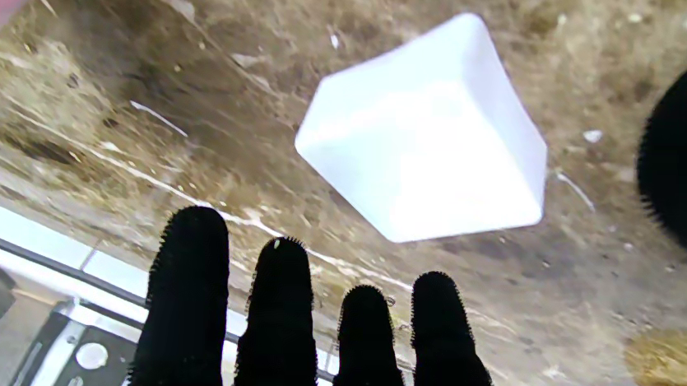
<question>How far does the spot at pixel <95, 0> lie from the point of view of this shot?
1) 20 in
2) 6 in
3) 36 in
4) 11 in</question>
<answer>2) 6 in</answer>
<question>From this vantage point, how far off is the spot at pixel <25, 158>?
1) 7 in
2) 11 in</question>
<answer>2) 11 in</answer>
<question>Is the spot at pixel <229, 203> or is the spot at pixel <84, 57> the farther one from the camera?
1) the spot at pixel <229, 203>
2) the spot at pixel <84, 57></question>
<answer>1) the spot at pixel <229, 203></answer>
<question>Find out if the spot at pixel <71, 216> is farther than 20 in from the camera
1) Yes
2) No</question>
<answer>2) No</answer>
